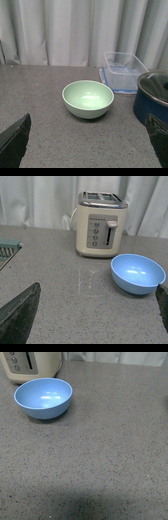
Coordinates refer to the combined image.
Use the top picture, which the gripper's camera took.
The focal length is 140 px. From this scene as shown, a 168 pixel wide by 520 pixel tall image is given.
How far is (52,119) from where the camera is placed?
0.360 metres

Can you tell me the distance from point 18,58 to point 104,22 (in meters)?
0.434

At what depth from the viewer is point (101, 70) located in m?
0.628

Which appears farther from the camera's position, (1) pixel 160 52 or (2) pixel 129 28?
(1) pixel 160 52

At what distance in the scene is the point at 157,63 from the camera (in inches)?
27.53

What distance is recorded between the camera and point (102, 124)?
1.175ft

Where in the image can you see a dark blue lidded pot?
(161, 96)

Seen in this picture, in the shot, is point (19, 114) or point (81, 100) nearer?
point (19, 114)

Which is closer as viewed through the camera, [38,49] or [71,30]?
[71,30]

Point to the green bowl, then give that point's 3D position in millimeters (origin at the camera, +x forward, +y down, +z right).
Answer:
(88, 98), at (428, 46, 12)

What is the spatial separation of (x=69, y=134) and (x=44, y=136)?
0.058 metres

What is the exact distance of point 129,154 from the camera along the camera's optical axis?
288 millimetres

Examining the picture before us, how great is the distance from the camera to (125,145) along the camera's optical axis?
308 mm

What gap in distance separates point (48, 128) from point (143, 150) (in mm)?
216

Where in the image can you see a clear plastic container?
[123,71]

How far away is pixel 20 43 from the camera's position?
0.628 m

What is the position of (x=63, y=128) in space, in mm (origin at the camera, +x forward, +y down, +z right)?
(337, 109, -51)

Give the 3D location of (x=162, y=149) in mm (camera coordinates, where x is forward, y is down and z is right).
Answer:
(85, 39, 47)

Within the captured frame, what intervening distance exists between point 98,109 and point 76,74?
30.0 cm

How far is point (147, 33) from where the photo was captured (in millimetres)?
635
